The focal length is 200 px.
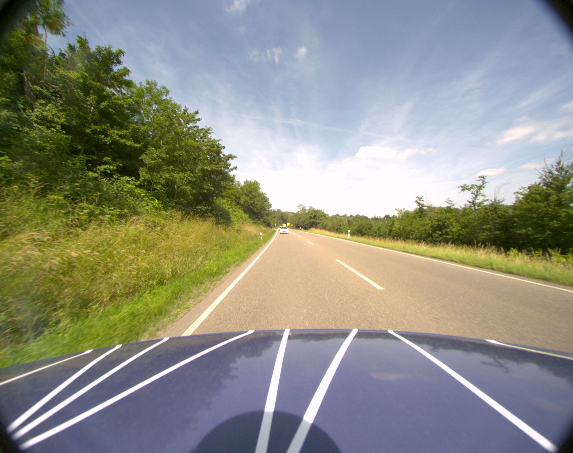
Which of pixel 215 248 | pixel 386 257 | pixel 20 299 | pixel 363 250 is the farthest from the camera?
pixel 363 250

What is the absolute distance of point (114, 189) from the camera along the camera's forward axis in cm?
903

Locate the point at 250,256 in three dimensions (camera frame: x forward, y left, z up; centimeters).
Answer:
(1194, 223, -163)

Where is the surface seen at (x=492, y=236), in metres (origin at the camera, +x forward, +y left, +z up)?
(17.44, -17.75, -0.70)

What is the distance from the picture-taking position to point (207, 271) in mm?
7834

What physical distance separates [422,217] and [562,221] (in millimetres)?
18065

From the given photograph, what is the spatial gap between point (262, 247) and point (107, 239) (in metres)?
11.3

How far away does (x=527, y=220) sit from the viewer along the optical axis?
1685 cm

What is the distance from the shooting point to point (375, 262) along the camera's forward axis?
9.06 m

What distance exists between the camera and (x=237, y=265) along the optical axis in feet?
28.9

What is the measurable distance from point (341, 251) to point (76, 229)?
478 inches

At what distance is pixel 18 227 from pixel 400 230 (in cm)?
3522

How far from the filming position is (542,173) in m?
15.0

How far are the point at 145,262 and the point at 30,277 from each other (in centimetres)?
208

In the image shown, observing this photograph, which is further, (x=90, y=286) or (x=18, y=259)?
(x=90, y=286)

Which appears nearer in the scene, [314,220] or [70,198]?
[70,198]

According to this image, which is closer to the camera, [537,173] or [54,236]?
[54,236]

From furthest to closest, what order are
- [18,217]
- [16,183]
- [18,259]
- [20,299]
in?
[16,183]
[18,217]
[18,259]
[20,299]

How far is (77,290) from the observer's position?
4.02 metres

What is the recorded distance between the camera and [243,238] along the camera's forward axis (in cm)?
2043

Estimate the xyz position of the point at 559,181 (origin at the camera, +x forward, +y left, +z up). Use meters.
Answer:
(14.37, -19.42, 3.34)

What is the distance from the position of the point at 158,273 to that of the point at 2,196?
14.1ft

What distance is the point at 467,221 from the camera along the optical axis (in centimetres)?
2116
